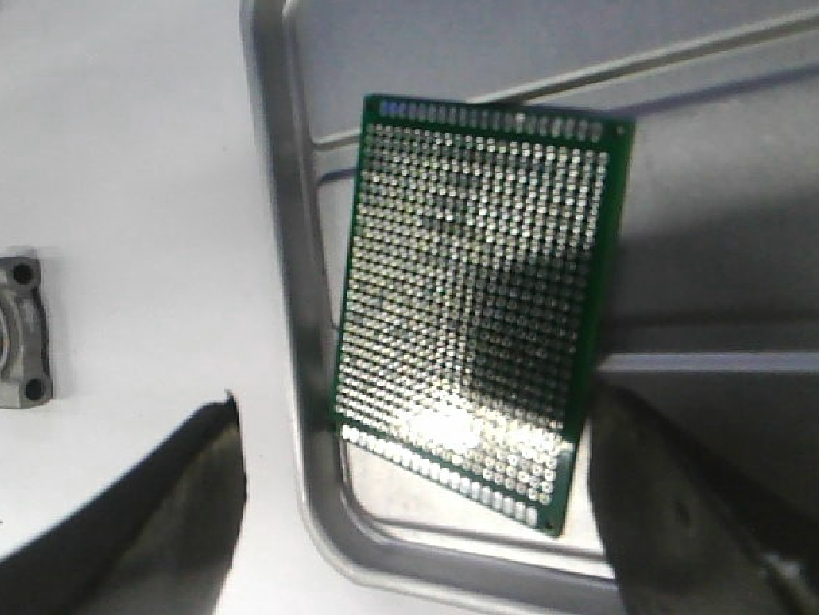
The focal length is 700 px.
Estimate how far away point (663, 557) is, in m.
0.088
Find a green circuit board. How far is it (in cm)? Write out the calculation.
Position in the image: (489, 203)
Edges: (440, 484), (501, 106)
Apparent size = √((501 − 440)² + (484 − 106)²) = 383 px
True size ≈ 7.9 cm
Distance from the camera = focal length × true size / apparent size = 700 × 7.9 / 383 = 14.4 cm
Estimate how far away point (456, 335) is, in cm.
14.5
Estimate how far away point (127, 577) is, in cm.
7.4
